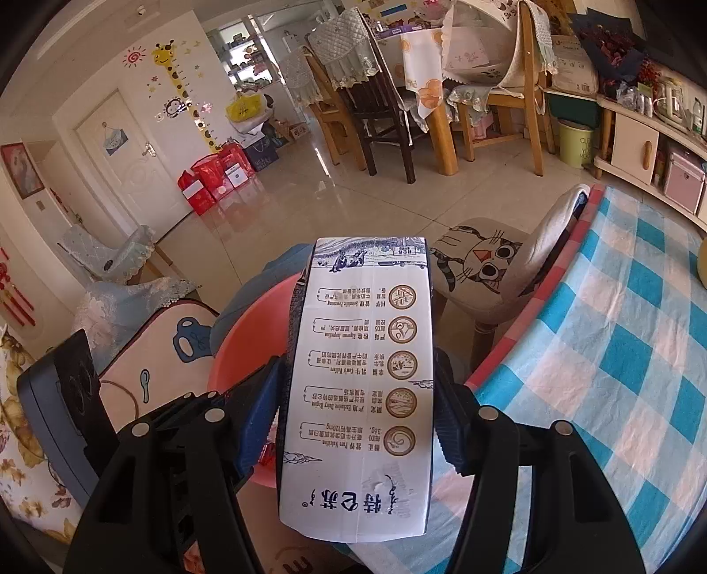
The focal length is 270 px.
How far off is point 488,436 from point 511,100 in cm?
138.4

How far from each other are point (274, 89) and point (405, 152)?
2601mm

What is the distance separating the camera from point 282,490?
0.252 feet

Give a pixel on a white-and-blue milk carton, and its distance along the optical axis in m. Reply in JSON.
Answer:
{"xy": [358, 375], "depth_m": 0.097}

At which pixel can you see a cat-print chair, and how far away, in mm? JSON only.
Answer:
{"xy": [486, 265], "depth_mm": 512}

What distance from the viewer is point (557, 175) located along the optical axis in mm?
1003

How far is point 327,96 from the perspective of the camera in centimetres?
121.8

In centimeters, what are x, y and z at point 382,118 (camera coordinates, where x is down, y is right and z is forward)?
(-84.1, 13.3, 112.2)

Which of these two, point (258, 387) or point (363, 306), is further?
point (363, 306)

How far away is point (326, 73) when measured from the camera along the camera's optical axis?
107.0cm

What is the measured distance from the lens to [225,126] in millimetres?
2358

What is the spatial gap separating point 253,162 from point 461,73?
229.9cm

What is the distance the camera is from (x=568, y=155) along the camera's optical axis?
987mm

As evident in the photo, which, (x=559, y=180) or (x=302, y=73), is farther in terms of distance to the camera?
(x=302, y=73)

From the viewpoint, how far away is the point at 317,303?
0.115 metres

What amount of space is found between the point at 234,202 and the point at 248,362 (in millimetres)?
2368

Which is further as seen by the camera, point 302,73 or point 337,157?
point 337,157

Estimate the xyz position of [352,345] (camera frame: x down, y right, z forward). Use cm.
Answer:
(2.0, -0.1, 10.4)

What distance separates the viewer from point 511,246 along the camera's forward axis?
1.702 feet

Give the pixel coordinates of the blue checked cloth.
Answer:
(619,353)
